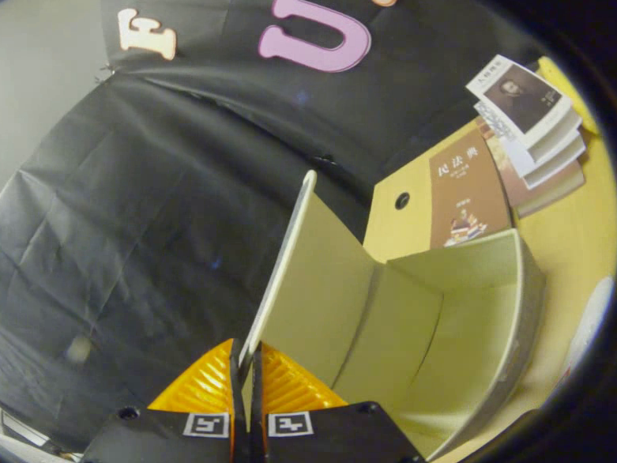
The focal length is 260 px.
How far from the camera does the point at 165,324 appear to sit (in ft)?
2.248

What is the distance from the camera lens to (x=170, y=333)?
682mm

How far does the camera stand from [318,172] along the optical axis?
101.5 centimetres

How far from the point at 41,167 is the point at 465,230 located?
1467 millimetres

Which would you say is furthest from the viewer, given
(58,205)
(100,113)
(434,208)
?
(100,113)

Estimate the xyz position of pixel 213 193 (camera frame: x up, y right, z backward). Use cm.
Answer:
(15.6, -32.9, -86.2)

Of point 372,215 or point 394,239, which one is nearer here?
point 394,239

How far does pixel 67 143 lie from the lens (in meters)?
0.701

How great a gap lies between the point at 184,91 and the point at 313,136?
0.627 m

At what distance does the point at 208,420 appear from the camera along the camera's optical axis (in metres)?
0.057

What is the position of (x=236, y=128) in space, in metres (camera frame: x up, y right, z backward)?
(0.477, -0.265, -0.932)

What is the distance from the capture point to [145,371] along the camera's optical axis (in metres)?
0.611

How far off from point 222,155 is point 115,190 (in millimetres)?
438

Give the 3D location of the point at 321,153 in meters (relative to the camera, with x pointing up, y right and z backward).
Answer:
(0.363, 0.067, -1.023)

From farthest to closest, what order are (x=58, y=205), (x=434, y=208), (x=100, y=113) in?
(x=100, y=113)
(x=58, y=205)
(x=434, y=208)

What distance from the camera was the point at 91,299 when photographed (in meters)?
0.610

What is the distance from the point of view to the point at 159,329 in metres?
0.674

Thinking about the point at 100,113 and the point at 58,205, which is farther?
the point at 100,113

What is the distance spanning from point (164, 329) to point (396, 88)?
1.139m

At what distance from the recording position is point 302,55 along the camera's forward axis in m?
0.647

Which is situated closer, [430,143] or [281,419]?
[281,419]

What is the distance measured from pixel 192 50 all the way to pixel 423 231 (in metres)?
1.060

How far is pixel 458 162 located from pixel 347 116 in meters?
0.486
